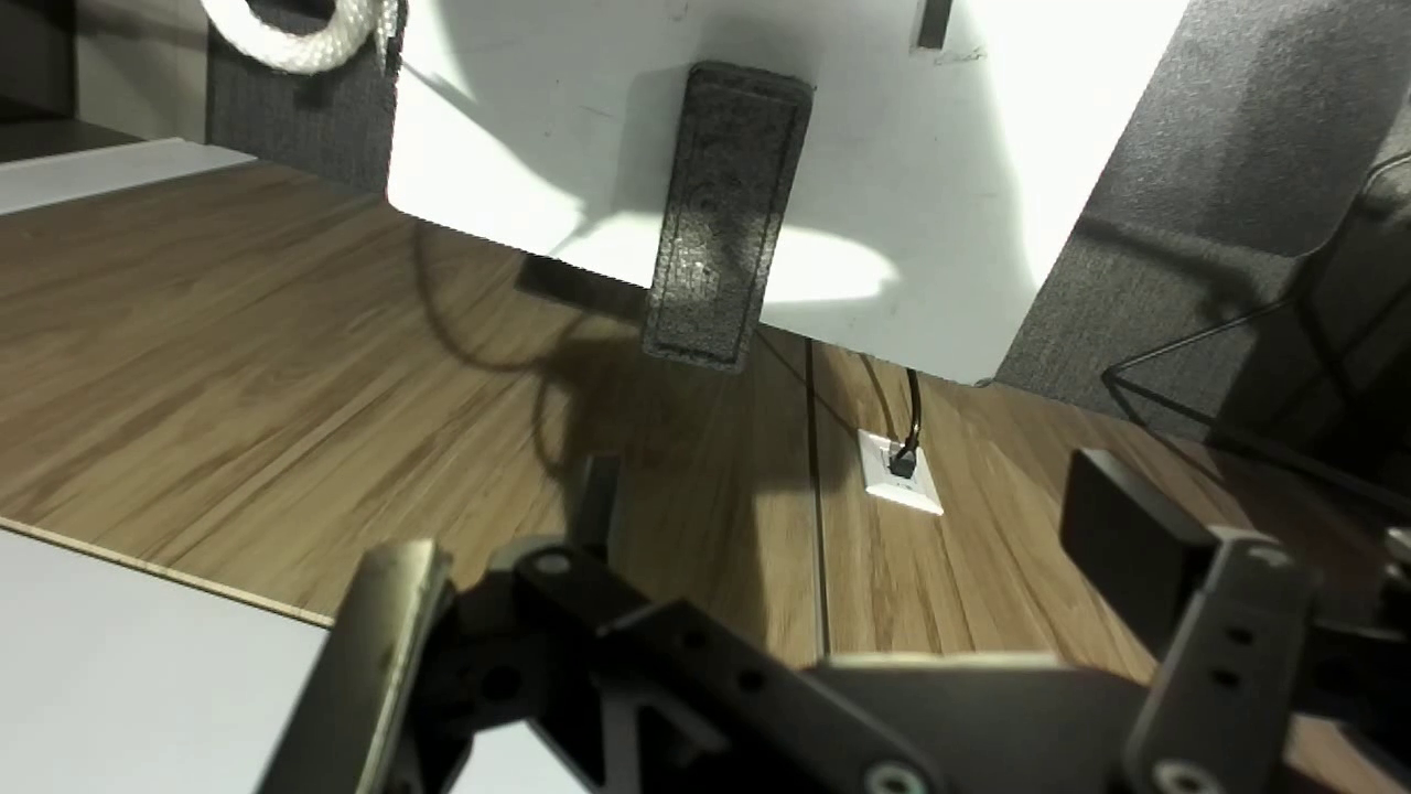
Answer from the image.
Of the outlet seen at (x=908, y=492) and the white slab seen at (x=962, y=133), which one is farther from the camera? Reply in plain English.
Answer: Between the outlet seen at (x=908, y=492) and the white slab seen at (x=962, y=133), the one that lies farther from the camera is the outlet.
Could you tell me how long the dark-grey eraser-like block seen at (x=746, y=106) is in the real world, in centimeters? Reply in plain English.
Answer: The estimated length of the dark-grey eraser-like block seen at (x=746, y=106) is 12.6 cm.
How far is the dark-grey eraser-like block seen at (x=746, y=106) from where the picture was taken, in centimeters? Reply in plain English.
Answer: Along the camera's viewing axis, the dark-grey eraser-like block seen at (x=746, y=106) is 32.0 cm out.
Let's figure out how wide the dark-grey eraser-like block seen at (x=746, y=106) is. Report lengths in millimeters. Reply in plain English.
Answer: Measured across, the dark-grey eraser-like block seen at (x=746, y=106) comes to 48 mm.
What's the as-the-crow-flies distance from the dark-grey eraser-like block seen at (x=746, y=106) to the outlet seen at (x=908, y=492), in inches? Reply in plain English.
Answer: The dark-grey eraser-like block seen at (x=746, y=106) and the outlet seen at (x=908, y=492) sit about 24.3 in from each other.
